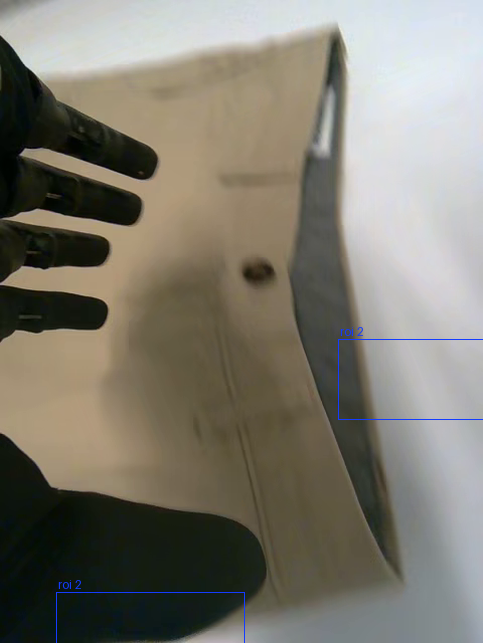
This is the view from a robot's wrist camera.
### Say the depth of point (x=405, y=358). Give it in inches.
The z-distance from the camera to point (x=405, y=358) is 9.3 inches.

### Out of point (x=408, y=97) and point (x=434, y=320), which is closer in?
Of point (x=434, y=320) and point (x=408, y=97), the one nearer the lens is point (x=434, y=320).

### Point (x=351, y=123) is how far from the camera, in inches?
The camera sees point (x=351, y=123) at a depth of 11.6 inches.

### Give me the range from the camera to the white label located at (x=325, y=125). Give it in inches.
The white label located at (x=325, y=125) is at a depth of 11.8 inches.

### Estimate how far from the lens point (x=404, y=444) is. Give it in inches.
The range from the camera to point (x=404, y=444) is 8.6 inches.

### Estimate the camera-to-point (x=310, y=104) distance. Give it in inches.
The estimated depth of point (x=310, y=104) from the camera is 12.3 inches.

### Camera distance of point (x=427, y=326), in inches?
The depth of point (x=427, y=326) is 9.4 inches.

